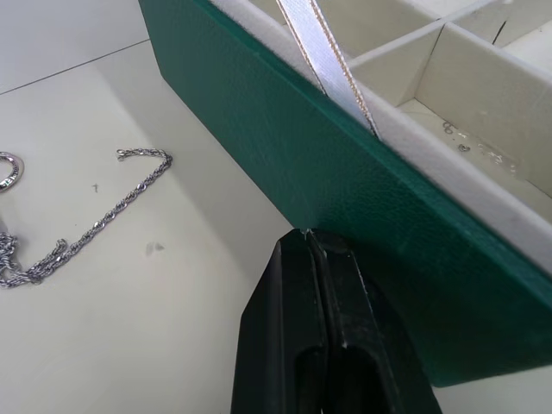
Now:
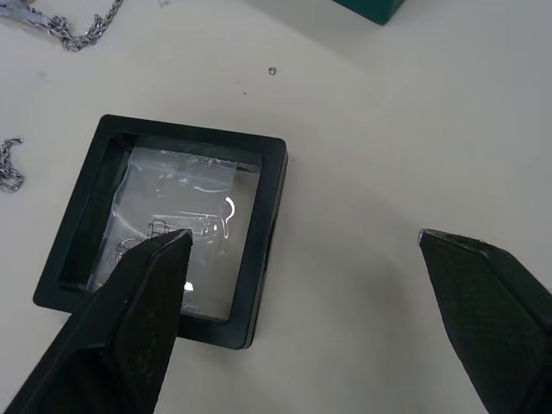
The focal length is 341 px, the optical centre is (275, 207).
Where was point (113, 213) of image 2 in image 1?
out of view
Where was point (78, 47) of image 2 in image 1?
[14, 284]
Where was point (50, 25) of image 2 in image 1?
out of view
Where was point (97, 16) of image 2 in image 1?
[61, 242]
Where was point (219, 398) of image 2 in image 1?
out of view
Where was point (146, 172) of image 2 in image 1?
out of view
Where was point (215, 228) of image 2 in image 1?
out of view
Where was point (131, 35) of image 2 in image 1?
[91, 288]
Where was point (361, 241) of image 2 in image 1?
out of view
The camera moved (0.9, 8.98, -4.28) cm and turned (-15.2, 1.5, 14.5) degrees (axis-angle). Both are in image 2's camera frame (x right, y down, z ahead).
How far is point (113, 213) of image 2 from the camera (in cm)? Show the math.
Same point in image 1: out of view, so can't triangulate
Estimated depth ≈ 12.1 cm
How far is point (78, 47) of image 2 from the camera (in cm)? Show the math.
Same point in image 1: (14, 284)
Lens distortion: small
Without the rotation = (14, 284) rotated by (15.2, -1.5, -14.5) degrees = (28, 256)
Parallax in y = 256 - 47 = 209 px
Pixels from centre = 256 - 207 = 49 px
Depth = (focal length · move down - pixels from centre · move ahead) / parallax = (341 · 8.98 - 49 · (-4.28)) / 209 = (3062.18 - (-209.72)) / 209 = 3271.9 / 209 = 15.7 cm
